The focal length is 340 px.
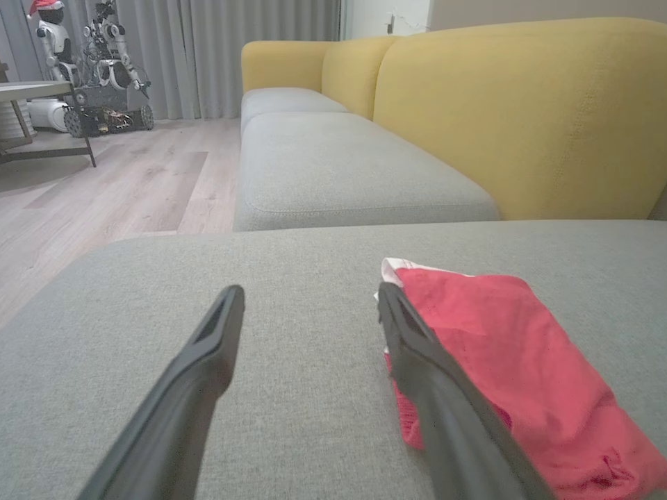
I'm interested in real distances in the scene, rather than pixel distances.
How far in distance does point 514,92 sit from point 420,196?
0.317 m

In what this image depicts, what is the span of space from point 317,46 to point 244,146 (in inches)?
75.66

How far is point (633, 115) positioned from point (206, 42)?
3545 millimetres

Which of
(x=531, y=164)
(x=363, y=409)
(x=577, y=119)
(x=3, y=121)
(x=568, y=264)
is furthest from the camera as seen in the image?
(x=3, y=121)

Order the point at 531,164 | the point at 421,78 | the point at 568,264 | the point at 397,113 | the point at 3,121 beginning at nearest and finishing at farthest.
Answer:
the point at 568,264 < the point at 531,164 < the point at 421,78 < the point at 397,113 < the point at 3,121

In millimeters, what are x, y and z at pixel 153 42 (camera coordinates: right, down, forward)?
(-1670, -1946, 3064)

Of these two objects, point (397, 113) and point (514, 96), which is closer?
point (514, 96)

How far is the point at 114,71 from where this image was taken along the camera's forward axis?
2726mm

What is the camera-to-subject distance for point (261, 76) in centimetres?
269.0

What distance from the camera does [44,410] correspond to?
0.733ft

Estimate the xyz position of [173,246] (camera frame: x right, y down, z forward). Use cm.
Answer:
(-21.7, -0.5, 44.4)

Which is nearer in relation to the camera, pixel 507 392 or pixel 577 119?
pixel 507 392

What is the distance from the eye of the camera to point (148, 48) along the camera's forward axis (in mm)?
3075

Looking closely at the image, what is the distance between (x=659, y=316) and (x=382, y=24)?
247.9 centimetres

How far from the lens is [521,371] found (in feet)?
0.719

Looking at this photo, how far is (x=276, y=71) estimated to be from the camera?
8.745 ft

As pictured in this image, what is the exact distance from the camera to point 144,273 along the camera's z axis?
14.91 inches

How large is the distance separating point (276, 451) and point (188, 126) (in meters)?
3.376

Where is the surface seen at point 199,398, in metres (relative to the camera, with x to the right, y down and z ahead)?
(-0.028, 0.031, 0.068)

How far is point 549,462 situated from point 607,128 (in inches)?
26.89

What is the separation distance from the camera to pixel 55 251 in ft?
3.600

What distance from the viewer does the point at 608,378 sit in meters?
0.272

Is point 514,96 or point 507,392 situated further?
point 514,96
